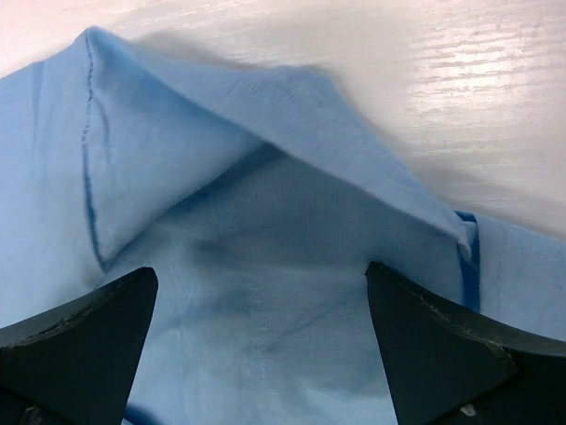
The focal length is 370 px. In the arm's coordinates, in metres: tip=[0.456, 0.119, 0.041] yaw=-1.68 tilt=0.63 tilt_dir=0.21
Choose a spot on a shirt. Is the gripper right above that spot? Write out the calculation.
Shirt: at (253, 233)
Spot straight below the gripper: (265, 266)
Gap right in the picture ≈ -0.005 m
Gap up in the picture ≈ 0.015 m
Picture right, in the arm's axes = (cos(yaw), sin(yaw)) = (cos(-1.68), sin(-1.68)) = (-0.109, -0.994)
Picture up, in the arm's axes = (-sin(yaw), cos(yaw)) = (0.994, -0.109)
Move = gap right × picture right + gap up × picture up = -0.005 × (-0.109, -0.994) + 0.015 × (0.994, -0.109) = (0.015, 0.003) m
New position = tip + move = (0.456, 0.119) + (0.015, 0.003) = (0.471, 0.122) m
Distance to move = √(0.015² + 0.003²) = 0.015 m
Lined up (within 0.02 m)? 0.015 < 0.02, so yes
